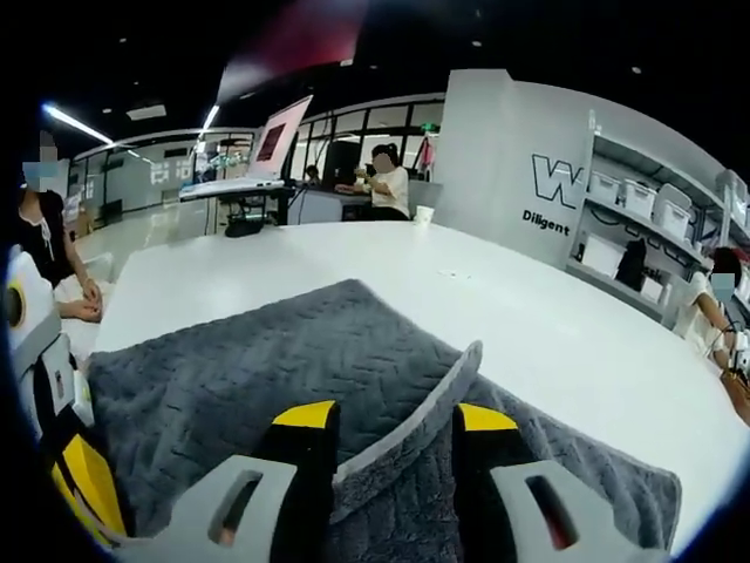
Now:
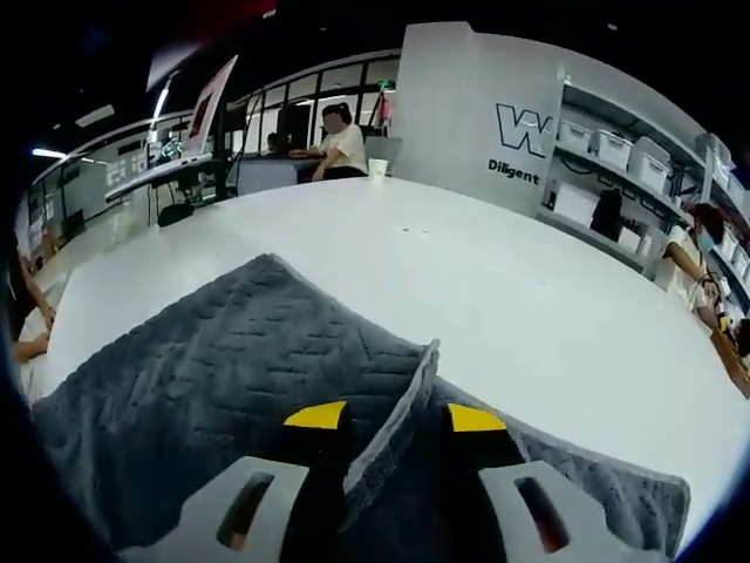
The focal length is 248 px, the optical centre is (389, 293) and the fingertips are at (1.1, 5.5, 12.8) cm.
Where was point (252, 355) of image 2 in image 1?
[353, 349]
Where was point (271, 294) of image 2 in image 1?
[360, 309]
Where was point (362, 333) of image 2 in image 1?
[434, 342]
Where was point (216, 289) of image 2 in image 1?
[312, 298]
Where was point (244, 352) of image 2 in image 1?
[347, 345]
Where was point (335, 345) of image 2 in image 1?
[417, 346]
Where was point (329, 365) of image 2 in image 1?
[413, 359]
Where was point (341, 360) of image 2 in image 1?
[422, 356]
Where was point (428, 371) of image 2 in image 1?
[465, 369]
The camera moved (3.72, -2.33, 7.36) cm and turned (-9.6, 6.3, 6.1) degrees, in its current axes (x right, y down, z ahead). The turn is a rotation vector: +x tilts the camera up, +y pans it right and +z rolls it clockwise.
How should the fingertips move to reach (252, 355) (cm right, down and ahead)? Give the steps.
Match in image 1: (353, 349)
Lens distortion: too large to triangulate
Estimated depth: about 13.6 cm
Right of the camera: about -8.6 cm
Down from the camera: about 3.9 cm
Offset = (right, down, depth) - fingertips = (-8.6, 3.9, 13.6) - (1.1, 5.5, 12.8) = (-9.7, -1.6, 0.8) cm
Is that point where the fingertips would close? no
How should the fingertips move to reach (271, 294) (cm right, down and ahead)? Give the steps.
Match in image 1: (360, 309)
Lens distortion: too large to triangulate
Estimated depth: about 18.6 cm
Right of the camera: about -9.6 cm
Down from the camera: about 0.1 cm
Offset = (right, down, depth) - fingertips = (-9.6, 0.1, 18.6) - (1.1, 5.5, 12.8) = (-10.7, -5.4, 5.8) cm
Is that point where the fingertips would close? no
